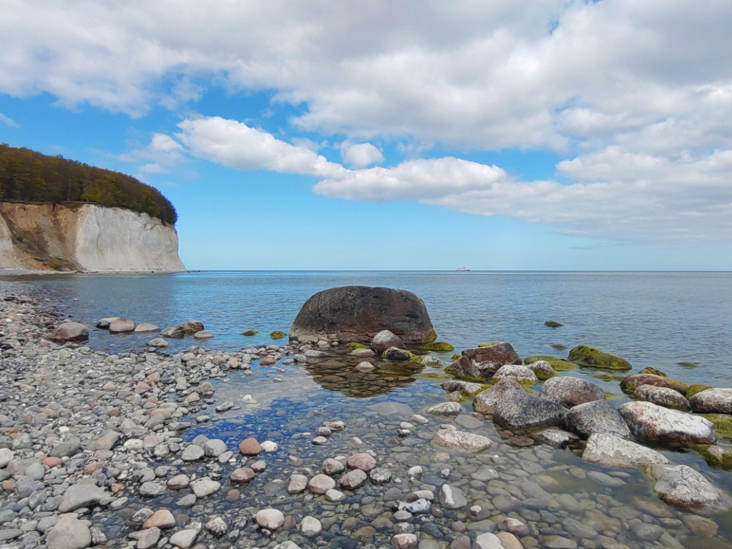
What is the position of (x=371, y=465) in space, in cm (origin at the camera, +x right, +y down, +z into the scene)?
(9, 263, 569)

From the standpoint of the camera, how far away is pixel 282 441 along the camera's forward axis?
21.9 feet

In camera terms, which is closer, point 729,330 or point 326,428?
point 326,428

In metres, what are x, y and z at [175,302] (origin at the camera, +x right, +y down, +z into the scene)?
(-14.13, 2.16, 31.53)

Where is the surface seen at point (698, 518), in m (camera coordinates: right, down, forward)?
(3.82, 2.80, 4.63)

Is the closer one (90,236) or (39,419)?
(39,419)

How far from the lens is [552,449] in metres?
6.55

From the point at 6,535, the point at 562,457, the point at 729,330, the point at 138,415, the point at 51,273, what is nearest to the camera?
the point at 6,535

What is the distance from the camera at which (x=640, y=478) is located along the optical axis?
18.2 feet

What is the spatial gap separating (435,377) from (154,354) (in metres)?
8.61

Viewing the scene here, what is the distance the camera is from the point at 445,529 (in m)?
4.40

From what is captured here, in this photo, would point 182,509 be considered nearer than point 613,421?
Yes

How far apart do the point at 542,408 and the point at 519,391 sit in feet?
1.72

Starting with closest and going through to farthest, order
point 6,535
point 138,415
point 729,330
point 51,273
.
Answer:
point 6,535, point 138,415, point 729,330, point 51,273

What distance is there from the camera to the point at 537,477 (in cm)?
558

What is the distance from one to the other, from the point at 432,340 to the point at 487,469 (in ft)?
35.8

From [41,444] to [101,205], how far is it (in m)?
84.5

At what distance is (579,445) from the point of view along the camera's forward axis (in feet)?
22.0

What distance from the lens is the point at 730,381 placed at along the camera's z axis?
11028 mm

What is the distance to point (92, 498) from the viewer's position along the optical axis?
4.73 metres

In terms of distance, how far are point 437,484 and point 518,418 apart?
2.97m

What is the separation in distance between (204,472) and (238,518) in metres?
1.28

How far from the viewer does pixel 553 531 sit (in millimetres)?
4377
